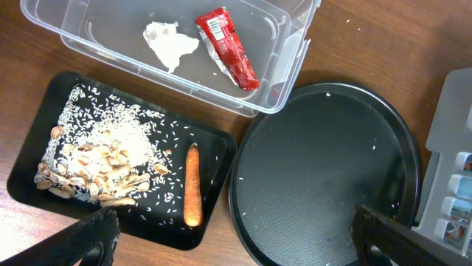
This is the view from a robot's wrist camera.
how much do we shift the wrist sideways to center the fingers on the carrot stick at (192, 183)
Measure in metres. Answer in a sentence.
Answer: Measured sideways from the fingers, the position of the carrot stick at (192, 183) is 0.067 metres left.
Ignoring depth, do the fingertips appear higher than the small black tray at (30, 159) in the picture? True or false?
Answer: False.
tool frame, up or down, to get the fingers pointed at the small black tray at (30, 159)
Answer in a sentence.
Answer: For pointing at the small black tray at (30, 159), the required vertical shift in the gripper frame is down.
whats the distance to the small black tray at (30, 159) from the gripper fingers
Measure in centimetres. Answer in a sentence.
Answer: Right now, the small black tray at (30, 159) is 38.1 centimetres from the gripper tips.
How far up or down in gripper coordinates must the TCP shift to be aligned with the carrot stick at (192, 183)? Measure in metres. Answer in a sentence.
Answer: In the gripper's own frame, the vertical correction needed to align with the carrot stick at (192, 183) is 0.160 metres down.
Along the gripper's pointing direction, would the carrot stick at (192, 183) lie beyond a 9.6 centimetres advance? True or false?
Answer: true
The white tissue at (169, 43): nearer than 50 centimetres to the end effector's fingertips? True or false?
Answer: true
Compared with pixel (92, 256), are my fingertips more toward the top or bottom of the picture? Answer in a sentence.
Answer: The fingertips are nearer the top of the picture than pixel (92, 256).
